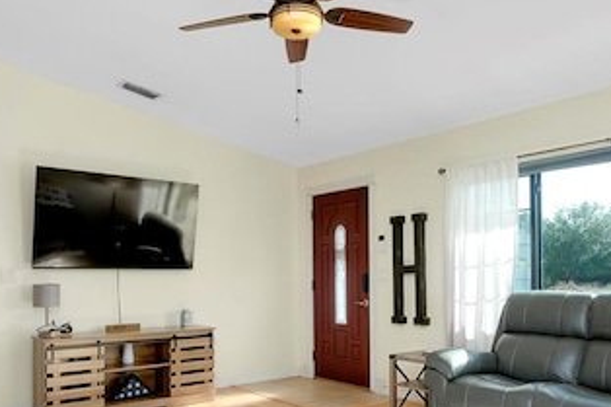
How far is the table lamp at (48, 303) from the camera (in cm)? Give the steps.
Edge pixels: (47, 282), (47, 328)
Physical size ≈ 35.9 cm
Size in pixels = 328 − 282 = 46 px
Focal length ≈ 570 px
Distance from the camera = focal length × physical size / size in pixels = 570 × 35.9 / 46 = 444.8 cm
